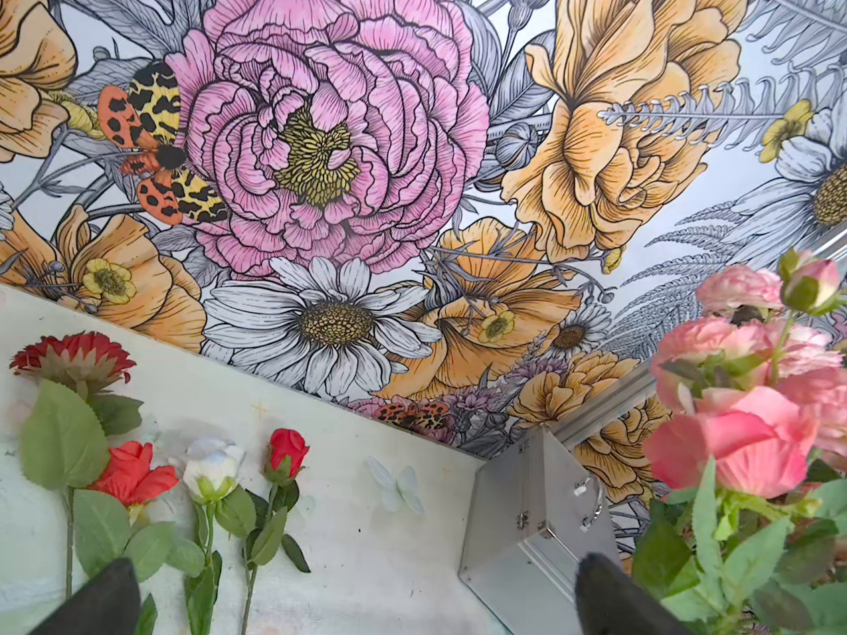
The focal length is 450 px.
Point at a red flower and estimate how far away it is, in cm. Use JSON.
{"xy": [131, 481], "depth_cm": 40.3}
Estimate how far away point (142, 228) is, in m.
0.499
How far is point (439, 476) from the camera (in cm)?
79.0
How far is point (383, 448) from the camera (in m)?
0.743
